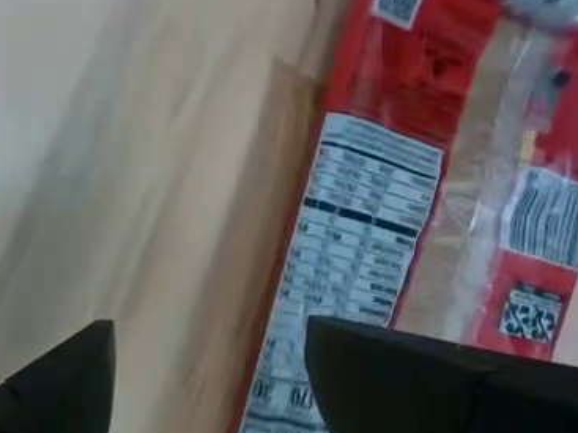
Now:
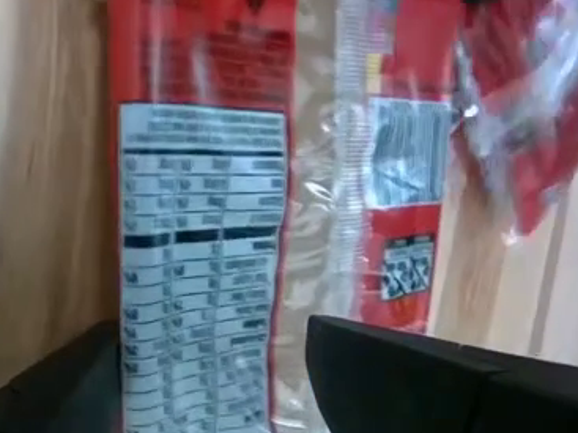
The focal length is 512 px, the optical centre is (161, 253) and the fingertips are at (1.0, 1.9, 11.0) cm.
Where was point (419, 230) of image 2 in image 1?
[549, 287]
